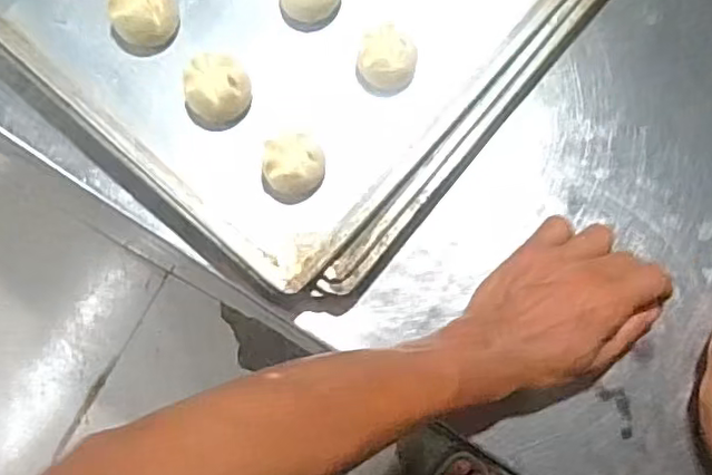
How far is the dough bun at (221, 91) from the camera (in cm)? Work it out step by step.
Edges: (217, 53), (217, 131)
True span ≈ 5.1 cm
Span in pixels = 131 - 53 = 78 px
Focal length ≈ 670 px
Depth = focal length · true span / span in pixels = 670 · 5.1 / 78 = 43.8 cm
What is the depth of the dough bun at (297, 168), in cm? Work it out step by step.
Edges: (292, 131), (292, 205)
True span ≈ 4.7 cm
Span in pixels = 205 - 131 = 74 px
Depth = focal length · true span / span in pixels = 670 · 4.7 / 74 = 42.6 cm
